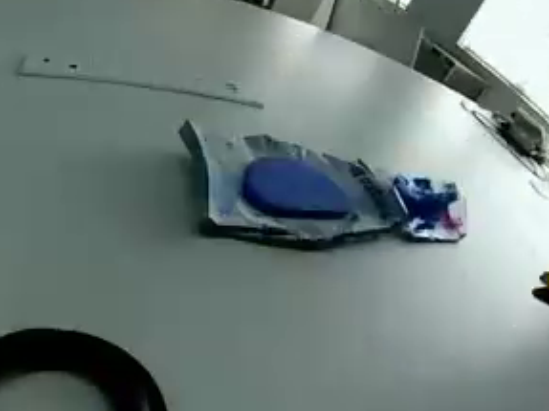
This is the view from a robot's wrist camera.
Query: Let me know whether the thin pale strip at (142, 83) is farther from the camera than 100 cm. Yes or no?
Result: no
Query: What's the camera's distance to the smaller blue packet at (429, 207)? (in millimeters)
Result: The camera is 453 mm from the smaller blue packet at (429, 207).
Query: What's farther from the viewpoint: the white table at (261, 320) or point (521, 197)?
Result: Point (521, 197), it's more distant.
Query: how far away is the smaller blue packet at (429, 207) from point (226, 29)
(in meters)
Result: Estimated: 0.491 m.
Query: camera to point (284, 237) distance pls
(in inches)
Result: Looks like 12.2 in.
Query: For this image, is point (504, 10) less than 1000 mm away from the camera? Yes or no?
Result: no
